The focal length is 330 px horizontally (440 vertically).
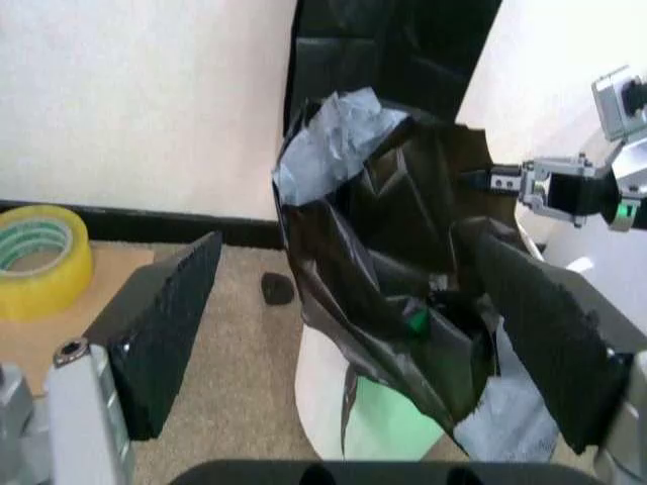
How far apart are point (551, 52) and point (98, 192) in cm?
81.4

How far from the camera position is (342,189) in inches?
12.66

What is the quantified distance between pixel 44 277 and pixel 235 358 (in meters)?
0.257

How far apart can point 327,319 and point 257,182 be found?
347 millimetres

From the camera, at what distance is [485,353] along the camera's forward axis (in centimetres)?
25.0

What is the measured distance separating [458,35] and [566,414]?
0.498 m

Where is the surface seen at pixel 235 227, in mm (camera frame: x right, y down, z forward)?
(-171, -25, 627)

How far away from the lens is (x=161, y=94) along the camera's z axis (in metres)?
0.484

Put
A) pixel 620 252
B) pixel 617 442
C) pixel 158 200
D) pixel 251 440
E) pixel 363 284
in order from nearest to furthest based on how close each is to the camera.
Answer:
1. pixel 617 442
2. pixel 363 284
3. pixel 251 440
4. pixel 158 200
5. pixel 620 252

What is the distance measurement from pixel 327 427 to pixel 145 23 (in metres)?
0.464

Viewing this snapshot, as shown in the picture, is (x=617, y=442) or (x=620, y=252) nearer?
(x=617, y=442)

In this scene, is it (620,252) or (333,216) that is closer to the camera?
(333,216)

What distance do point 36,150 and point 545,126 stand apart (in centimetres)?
91.4

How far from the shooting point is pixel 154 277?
90mm

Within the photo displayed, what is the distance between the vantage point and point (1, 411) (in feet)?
0.203

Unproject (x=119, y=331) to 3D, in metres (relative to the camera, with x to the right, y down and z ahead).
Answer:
(-0.046, 0.015, 0.073)

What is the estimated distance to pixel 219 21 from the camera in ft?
1.489

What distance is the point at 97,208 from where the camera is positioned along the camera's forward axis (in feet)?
1.798

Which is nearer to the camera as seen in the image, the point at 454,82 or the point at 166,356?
the point at 166,356

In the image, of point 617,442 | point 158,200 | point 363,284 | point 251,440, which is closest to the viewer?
point 617,442

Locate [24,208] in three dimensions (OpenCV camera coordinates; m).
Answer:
(-0.409, -0.037, 0.440)

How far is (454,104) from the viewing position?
1.745 ft

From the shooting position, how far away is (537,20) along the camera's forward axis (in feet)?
1.829
